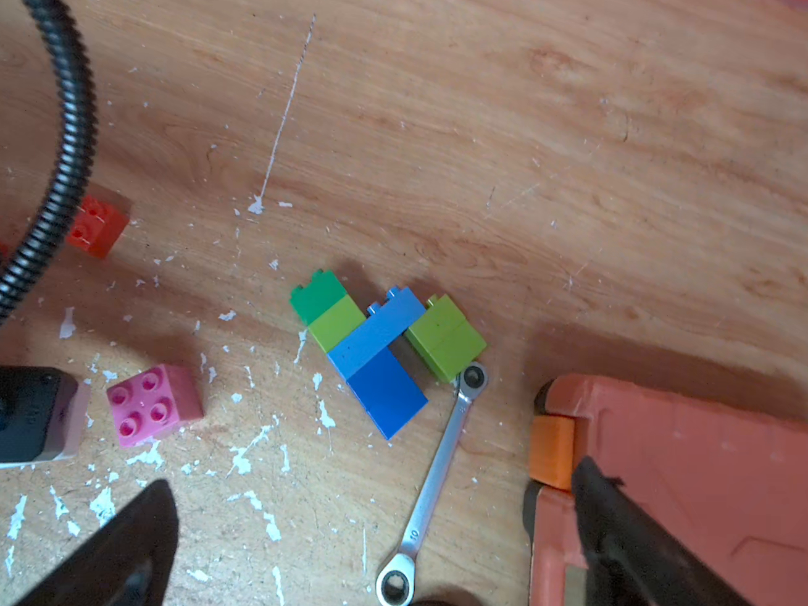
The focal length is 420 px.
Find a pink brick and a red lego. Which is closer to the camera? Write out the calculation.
Pink brick: at (154, 399), depth ≈ 22.4 cm
Red lego: at (100, 221), depth ≈ 26.9 cm
Comparison: 22.4 < 26.9
Closer: pink brick
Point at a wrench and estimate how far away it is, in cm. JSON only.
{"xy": [397, 576], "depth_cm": 23.8}
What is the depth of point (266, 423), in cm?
26.0
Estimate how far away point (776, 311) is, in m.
0.304
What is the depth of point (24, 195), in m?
0.292
